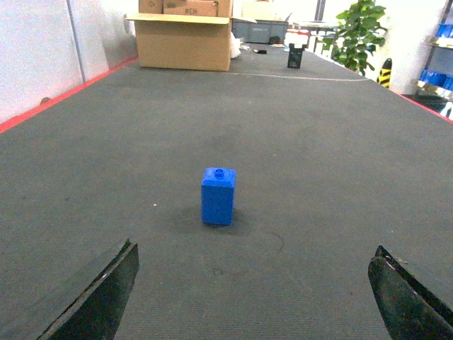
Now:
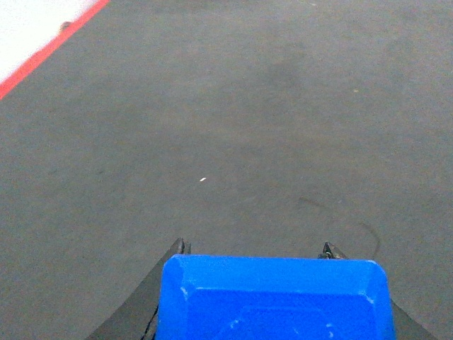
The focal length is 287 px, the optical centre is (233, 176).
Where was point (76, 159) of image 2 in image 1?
[46, 190]
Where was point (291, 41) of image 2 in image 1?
[231, 123]
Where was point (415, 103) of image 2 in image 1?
[315, 164]
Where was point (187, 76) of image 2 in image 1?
[148, 140]
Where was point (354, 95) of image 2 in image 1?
[274, 157]
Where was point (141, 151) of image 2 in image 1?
[105, 186]
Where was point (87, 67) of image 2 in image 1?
[62, 129]
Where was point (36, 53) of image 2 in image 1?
[14, 117]
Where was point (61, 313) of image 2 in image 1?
[21, 294]
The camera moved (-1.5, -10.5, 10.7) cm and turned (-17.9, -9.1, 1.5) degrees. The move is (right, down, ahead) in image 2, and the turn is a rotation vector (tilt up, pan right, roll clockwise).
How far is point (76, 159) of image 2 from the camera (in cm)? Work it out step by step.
In image 1: (46, 190)
Lens distortion: small
Corrected for the turn = (46, 190) rotated by (17.9, 9.1, -1.5) degrees = (100, 105)
Parallax in y = 105 − 159 = -54 px
Pixels from centre = 105 − 176 = -71 px
Depth = (focal length × move down − pixels from centre × move ahead) / parallax = (287 × (-10.5) − (-71) × 10.7) / (-54) = (-3013.5 − (-759.7)) / (-54) = -2253.8 / (-54) = 41.7 cm
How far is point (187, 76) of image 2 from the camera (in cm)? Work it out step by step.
In image 1: (148, 140)
Lens distortion: small
Corrected for the turn = (148, 140) rotated by (17.9, 9.1, -1.5) degrees = (188, 47)
Parallax in y = 47 − 76 = -29 px
Pixels from centre = 47 − 176 = -129 px
Depth = (focal length × move down − pixels from centre × move ahead) / parallax = (287 × (-10.5) − (-129) × 10.7) / (-29) = (-3013.5 − (-1380.3)) / (-29) = -1633.2 / (-29) = 56.3 cm
